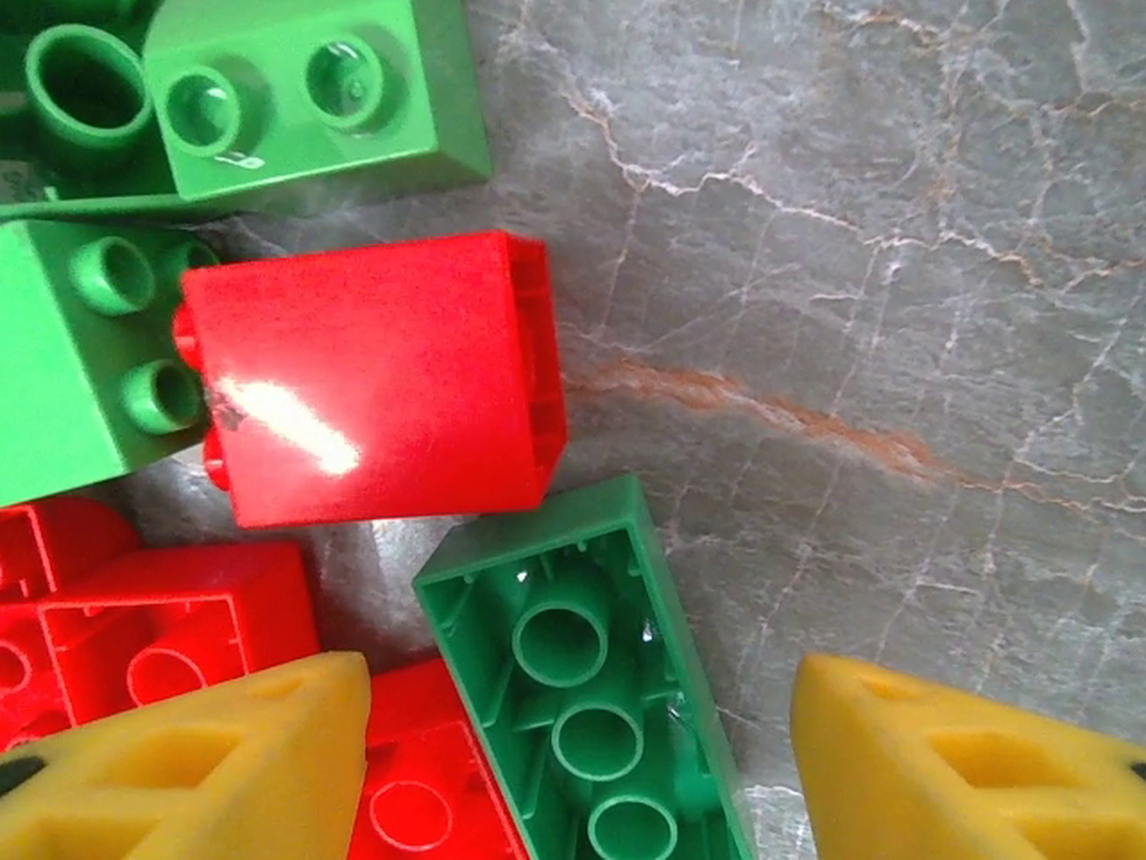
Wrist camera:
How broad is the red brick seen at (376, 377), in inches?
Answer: Looks like 1.2 in.
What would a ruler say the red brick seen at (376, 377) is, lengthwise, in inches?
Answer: Roughly 1.8 in at its longest.
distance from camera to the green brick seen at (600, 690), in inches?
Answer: Around 3.9 in.
